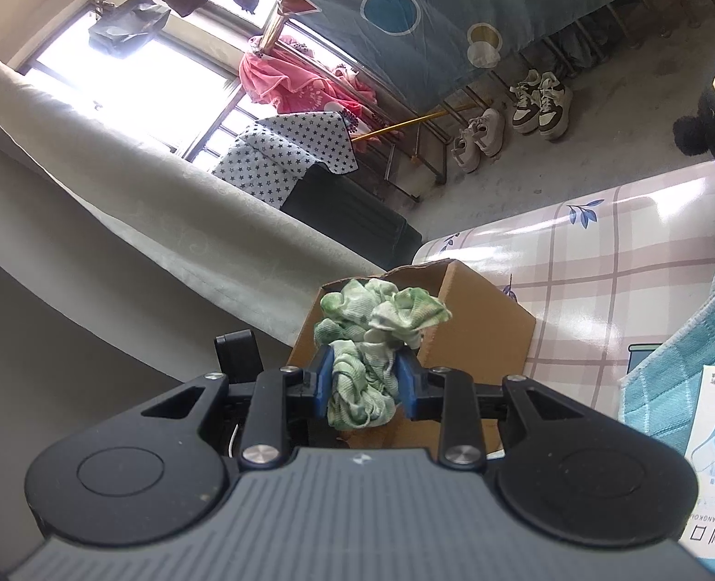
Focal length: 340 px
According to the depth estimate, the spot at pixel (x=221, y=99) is 158.0 centimeters from the camera.
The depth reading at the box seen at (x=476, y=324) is 24.5 centimeters.
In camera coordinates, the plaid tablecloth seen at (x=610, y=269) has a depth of 22.9 centimeters.
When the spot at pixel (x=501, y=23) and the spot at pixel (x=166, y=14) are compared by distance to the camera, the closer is the spot at pixel (x=501, y=23).
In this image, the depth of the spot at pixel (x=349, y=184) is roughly 116.3 centimeters.
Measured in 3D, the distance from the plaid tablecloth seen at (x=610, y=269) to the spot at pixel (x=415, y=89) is 133.3 centimeters.
